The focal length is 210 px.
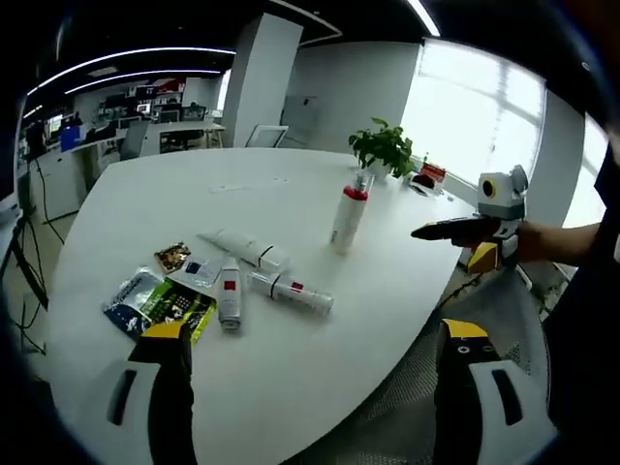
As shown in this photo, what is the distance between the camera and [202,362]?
0.17 metres

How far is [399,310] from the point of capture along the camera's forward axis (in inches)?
11.99

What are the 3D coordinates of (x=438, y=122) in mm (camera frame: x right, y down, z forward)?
(1504, -1330, 1901)

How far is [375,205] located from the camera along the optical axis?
27.42 inches

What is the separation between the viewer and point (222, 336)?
207 millimetres

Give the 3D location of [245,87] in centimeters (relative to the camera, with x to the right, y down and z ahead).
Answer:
(-93.6, -194.6, 215.0)

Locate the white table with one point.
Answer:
[137,203]

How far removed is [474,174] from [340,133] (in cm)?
199.0

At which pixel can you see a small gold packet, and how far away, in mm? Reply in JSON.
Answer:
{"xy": [172, 258], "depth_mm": 284}

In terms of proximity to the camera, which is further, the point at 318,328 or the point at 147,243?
the point at 147,243

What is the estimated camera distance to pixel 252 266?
1.057 ft

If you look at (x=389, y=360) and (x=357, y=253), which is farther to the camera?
(x=357, y=253)

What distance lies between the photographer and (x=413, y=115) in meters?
2.09

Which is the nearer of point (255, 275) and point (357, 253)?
point (255, 275)

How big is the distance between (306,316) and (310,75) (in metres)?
3.93

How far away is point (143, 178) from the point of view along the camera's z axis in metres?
0.51

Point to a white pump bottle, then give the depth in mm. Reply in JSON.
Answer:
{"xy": [349, 215], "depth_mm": 365}

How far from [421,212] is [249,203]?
0.69 m

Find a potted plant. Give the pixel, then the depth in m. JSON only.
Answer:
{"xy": [383, 147], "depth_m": 0.959}

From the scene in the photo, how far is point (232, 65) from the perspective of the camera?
85.79 inches

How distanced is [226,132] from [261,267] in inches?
119.52
